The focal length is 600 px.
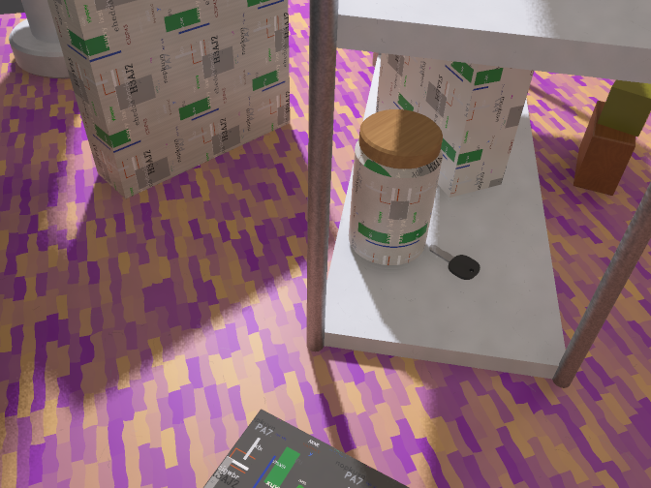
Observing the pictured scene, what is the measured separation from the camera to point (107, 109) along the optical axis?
20.93 inches

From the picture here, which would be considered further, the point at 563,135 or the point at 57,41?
the point at 57,41

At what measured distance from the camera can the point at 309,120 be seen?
33.1 centimetres

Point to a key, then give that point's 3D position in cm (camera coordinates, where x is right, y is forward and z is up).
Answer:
[458, 263], at (11.6, 51.7, -1.7)

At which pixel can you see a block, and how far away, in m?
[603, 156], 0.600 m

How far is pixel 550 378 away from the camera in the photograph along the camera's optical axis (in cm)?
45.7

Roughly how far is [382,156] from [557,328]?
0.197m

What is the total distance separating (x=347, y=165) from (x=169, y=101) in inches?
7.68

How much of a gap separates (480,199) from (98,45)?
36.9cm

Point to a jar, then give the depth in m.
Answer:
(394, 186), 0.451 m

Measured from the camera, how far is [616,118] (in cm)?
59.3

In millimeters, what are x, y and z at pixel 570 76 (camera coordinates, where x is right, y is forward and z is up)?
(338, 816, 231)

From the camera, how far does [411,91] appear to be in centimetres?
60.5

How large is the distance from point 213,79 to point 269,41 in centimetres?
7.5

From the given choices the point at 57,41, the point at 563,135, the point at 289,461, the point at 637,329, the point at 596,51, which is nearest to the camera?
the point at 596,51

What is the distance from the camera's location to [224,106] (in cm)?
62.3

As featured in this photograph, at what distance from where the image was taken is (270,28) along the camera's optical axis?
2.006 ft

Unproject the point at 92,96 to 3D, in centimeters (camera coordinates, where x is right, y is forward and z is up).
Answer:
(-20.3, 53.1, 12.9)

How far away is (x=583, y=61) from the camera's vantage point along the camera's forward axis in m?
0.286

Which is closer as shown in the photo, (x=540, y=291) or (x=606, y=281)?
(x=606, y=281)
